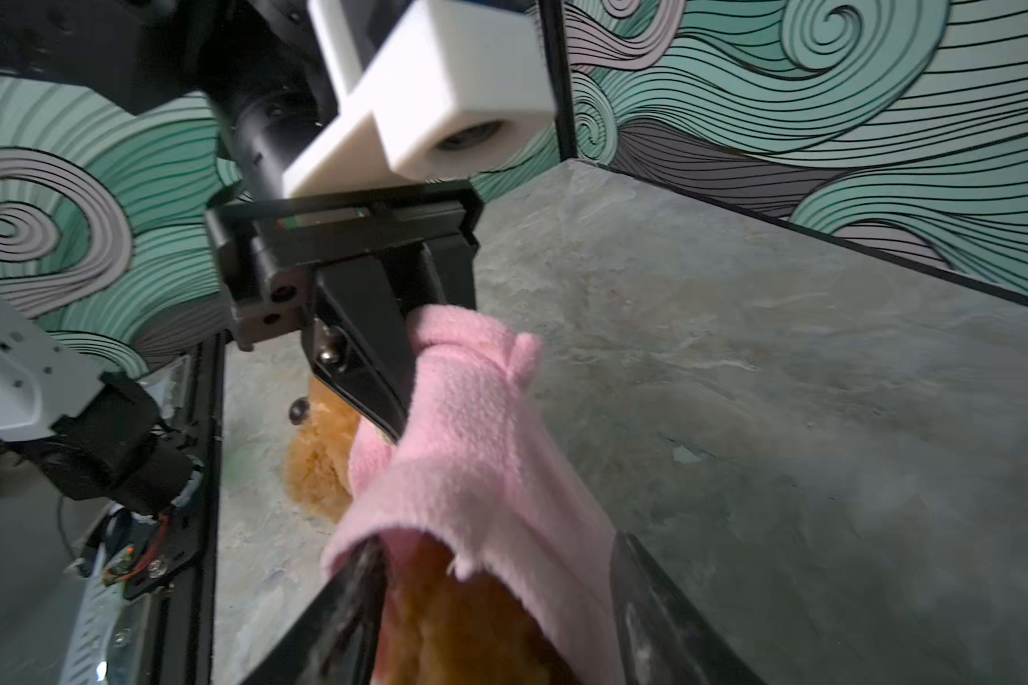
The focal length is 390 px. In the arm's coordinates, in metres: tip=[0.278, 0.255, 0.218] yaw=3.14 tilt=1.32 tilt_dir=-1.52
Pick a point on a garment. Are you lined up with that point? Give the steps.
Garment: pixel (466, 444)
Spot straight below the gripper: (491, 556)
Gap right in the image ≈ -0.002 m
Gap up in the image ≈ 0.018 m
Image right, in the arm's axes = (cos(yaw), sin(yaw)) = (cos(3.14), sin(3.14)) = (-1.000, 0.002)
Image up, in the arm's axes = (-sin(yaw), cos(yaw)) = (-0.002, -1.000)
Move = gap right × image right + gap up × image up = -0.002 × (-1.000, 0.002) + 0.018 × (-0.002, -1.000) = (0.002, -0.018) m
Target = tip + move = (0.278, 0.255) + (0.002, -0.018) = (0.280, 0.237) m
Distance to move = √(0.002² + (-0.018)²) = 0.018 m
Lined up (within 0.02 m)? 0.018 < 0.02, so yes
